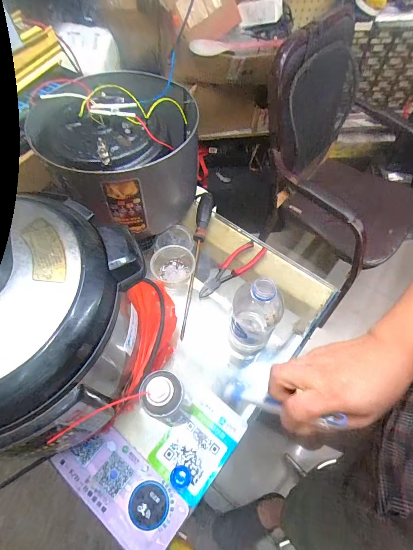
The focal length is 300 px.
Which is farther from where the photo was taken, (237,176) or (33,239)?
(237,176)

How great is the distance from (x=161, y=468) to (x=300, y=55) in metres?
1.122

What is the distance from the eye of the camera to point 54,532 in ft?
3.939

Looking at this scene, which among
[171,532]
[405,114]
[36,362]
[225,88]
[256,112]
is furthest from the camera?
[405,114]

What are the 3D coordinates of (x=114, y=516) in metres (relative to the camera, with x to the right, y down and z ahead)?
(-0.120, 0.315, 0.394)

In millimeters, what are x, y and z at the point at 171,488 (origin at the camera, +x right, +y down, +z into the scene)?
(-48, 289, 409)

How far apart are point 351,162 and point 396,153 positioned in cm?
21.7

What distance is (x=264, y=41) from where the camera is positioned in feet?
3.635

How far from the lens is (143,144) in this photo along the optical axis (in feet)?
1.638

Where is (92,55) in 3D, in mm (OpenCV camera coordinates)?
(-343, -658, 908)

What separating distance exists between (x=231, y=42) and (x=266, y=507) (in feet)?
5.275

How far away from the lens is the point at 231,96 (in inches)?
47.94

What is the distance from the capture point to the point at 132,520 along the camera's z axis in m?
0.390

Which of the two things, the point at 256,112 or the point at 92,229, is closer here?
the point at 92,229

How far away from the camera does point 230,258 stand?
0.579 m

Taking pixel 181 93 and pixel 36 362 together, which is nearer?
pixel 36 362

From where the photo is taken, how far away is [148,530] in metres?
0.386

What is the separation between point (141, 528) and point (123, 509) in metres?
0.032

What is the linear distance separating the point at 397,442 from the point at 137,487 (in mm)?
328

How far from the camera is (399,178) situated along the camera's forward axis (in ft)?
4.886

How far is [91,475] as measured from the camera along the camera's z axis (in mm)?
417

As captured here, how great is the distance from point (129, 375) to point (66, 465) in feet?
0.514

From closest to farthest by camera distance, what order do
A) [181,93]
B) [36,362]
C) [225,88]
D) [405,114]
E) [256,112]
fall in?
[36,362] → [181,93] → [225,88] → [256,112] → [405,114]
